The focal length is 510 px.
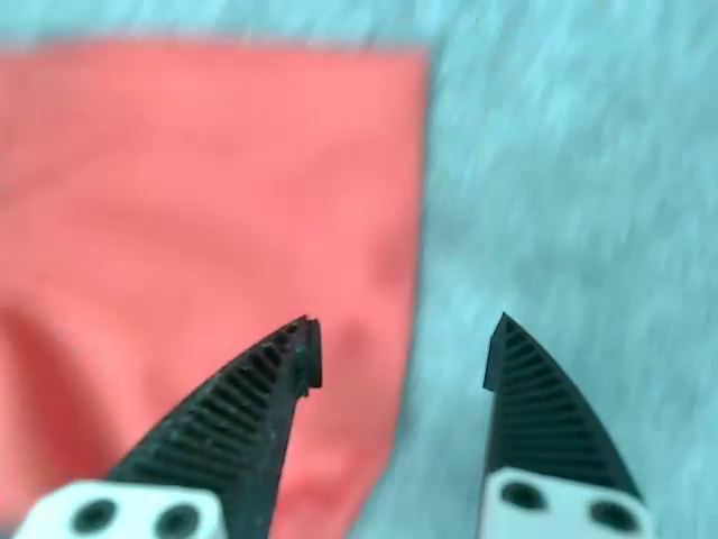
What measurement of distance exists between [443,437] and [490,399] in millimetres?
22

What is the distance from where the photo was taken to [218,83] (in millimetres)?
131

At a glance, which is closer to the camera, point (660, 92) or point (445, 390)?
point (660, 92)

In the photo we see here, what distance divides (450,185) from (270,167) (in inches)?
1.93

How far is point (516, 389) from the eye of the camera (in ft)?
0.332

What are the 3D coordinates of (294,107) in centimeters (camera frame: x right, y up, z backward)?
(-1.5, 4.0, -13.2)

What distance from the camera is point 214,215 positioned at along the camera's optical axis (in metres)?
0.145

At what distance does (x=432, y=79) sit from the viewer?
0.128 m

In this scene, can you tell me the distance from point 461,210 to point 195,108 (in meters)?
0.076

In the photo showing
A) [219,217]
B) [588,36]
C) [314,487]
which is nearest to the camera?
[588,36]

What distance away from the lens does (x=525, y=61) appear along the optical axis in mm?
126

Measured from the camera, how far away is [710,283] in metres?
0.150

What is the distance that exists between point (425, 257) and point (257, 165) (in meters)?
0.054

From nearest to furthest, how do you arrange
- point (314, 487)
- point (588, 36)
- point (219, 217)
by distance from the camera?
1. point (588, 36)
2. point (219, 217)
3. point (314, 487)

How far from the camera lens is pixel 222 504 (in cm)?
7.8

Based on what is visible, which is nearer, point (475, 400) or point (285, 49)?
point (285, 49)

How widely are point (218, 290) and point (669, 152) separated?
0.430 ft

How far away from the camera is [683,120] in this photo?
5.15 inches

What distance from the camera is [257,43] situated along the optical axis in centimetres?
12.7

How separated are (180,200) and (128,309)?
42 mm

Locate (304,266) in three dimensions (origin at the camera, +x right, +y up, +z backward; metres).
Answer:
(-0.014, -0.001, -0.149)

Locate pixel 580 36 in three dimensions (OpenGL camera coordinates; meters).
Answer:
(0.055, 0.054, -0.123)
